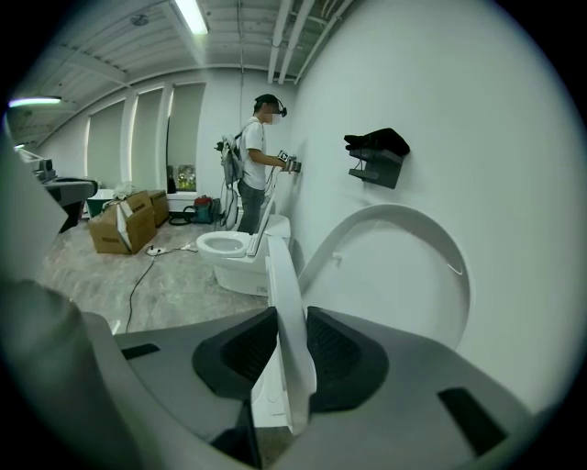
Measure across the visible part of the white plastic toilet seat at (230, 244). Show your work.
Physical size ~ 41.0 cm
Endpoints: (196, 244), (249, 244)
Size in pixels = 249 - 196 = 53 px
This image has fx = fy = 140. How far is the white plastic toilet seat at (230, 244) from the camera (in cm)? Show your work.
Depth = focal length * physical size / size in pixels = 140 * 41.0 / 53 = 108.3 cm
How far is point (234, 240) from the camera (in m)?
1.124
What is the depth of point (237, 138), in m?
1.033
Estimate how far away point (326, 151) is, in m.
0.812
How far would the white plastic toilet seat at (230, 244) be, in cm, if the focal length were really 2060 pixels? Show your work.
Depth = focal length * physical size / size in pixels = 2060 * 41.0 / 53 = 1593.6 cm
